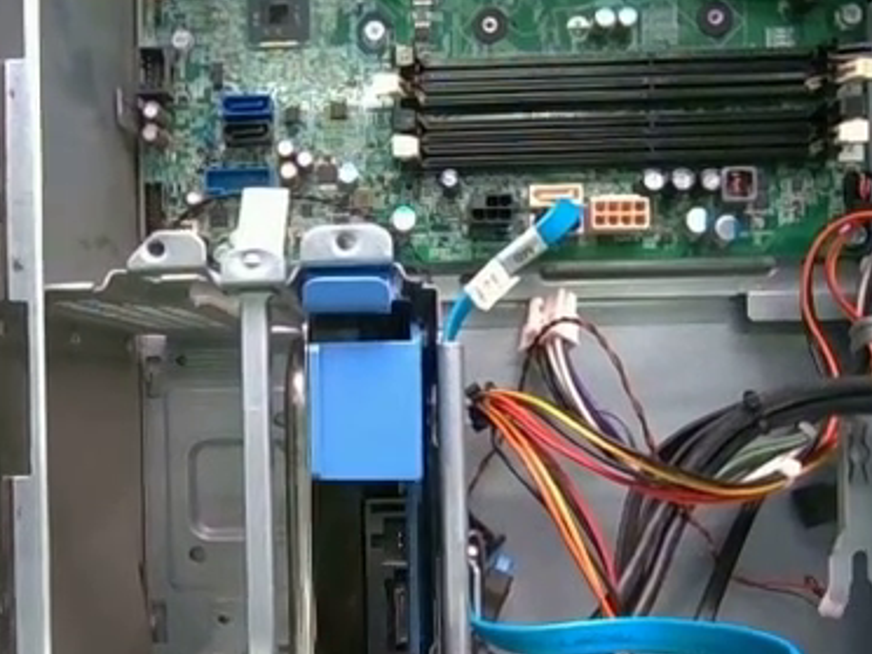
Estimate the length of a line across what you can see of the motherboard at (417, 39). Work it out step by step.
Real size: about 24.5 cm
Edge pixels: (141, 39), (863, 39)
Size in the image = 863 - 141 = 722 px
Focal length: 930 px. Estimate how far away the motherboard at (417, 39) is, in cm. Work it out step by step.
Distance from the camera = focal length * real size / size in the image = 930 * 24.5 / 722 = 31.6 cm
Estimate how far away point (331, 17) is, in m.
0.318
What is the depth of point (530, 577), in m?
0.329
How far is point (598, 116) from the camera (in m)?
0.308
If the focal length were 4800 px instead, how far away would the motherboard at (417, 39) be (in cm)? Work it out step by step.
Distance from the camera = focal length * real size / size in the image = 4800 * 24.5 / 722 = 162.9 cm
